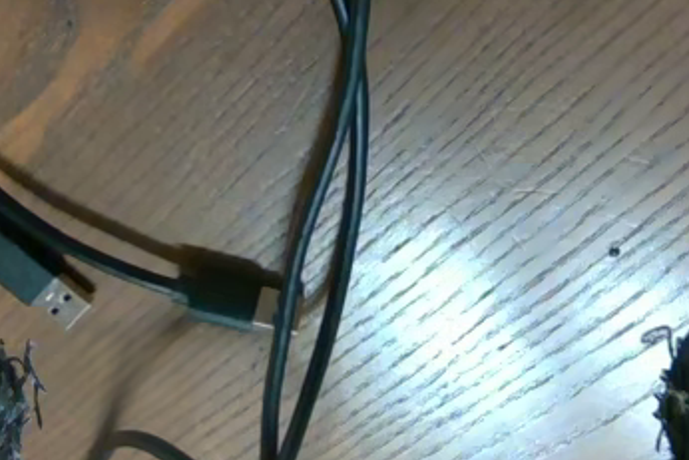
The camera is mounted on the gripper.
Q1. In image terms, is the black USB plug located at x=36, y=279 left of the end effector?
A1. yes

Q2. what depth is the black USB plug located at x=36, y=279 at
Roughly is fine.
A2. 18 centimetres

